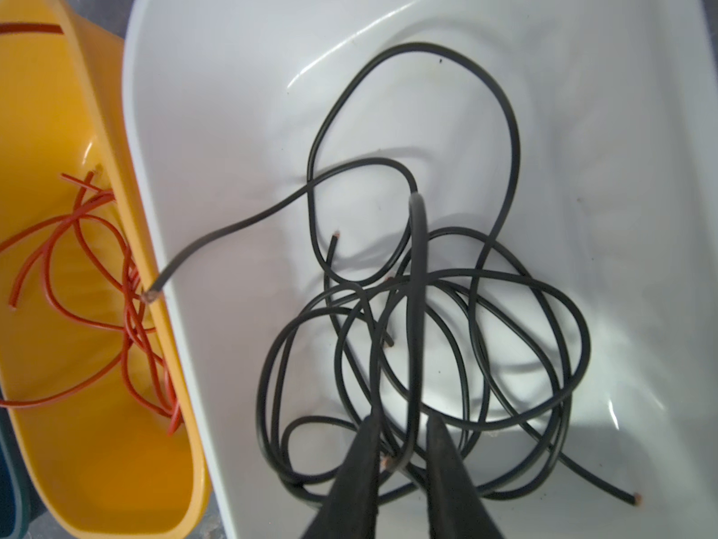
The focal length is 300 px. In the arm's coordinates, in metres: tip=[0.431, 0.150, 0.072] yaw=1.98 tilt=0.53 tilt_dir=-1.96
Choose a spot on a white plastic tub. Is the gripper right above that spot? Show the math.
White plastic tub: at (637, 257)
Going straight down, the gripper lands at: (400, 429)
Offset right in the image ~ 0.065 m
Offset up in the image ~ 0.051 m
Image right, in the arm's axes = (cos(yaw), sin(yaw)) = (cos(1.98), sin(1.98)) = (-0.398, 0.917)
Image up, in the arm's axes = (-sin(yaw), cos(yaw)) = (-0.917, -0.398)
Move = offset right * image right + offset up * image up = 0.065 * (-0.398, 0.917) + 0.051 * (-0.917, -0.398) = (-0.073, 0.039) m
Target = tip + move = (0.431, 0.150) + (-0.073, 0.039) = (0.358, 0.189) m
Distance to move = sqrt((-0.073)**2 + 0.039**2) = 0.083 m
Lined up (within 0.02 m)? 0.083 >= 0.02, so no
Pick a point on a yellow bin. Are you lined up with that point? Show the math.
Yellow bin: at (120, 478)
Going straight down, the gripper lands at: (400, 429)
Offset right in the image ~ -0.193 m
Offset up in the image ~ -0.084 m
Image right, in the arm's axes = (cos(yaw), sin(yaw)) = (cos(1.98), sin(1.98)) = (-0.398, 0.917)
Image up, in the arm's axes = (-sin(yaw), cos(yaw)) = (-0.917, -0.398)
Move = offset right * image right + offset up * image up = -0.193 * (-0.398, 0.917) + (-0.084) * (-0.917, -0.398) = (0.154, -0.144) m
Target = tip + move = (0.431, 0.150) + (0.154, -0.144) = (0.585, 0.006) m
Distance to move = sqrt(0.154**2 + (-0.144)**2) = 0.211 m
Lined up (within 0.02 m)? 0.211 >= 0.02, so no
